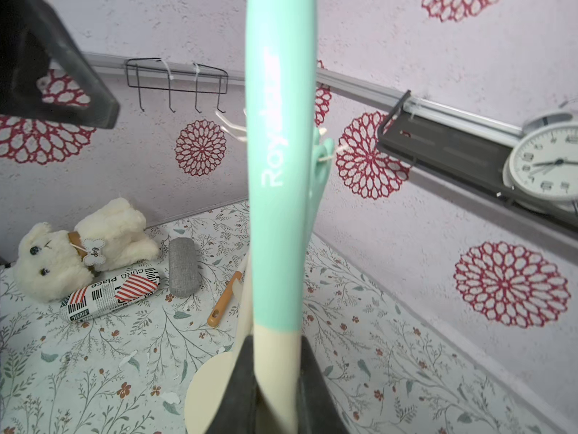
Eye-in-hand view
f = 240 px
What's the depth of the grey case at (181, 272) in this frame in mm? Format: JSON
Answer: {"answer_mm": 521}
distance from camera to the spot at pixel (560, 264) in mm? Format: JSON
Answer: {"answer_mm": 465}
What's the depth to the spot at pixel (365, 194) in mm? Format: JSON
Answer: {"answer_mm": 688}
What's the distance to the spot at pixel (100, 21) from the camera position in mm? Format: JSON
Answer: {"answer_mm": 449}
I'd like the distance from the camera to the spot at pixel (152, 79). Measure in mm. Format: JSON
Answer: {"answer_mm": 540}
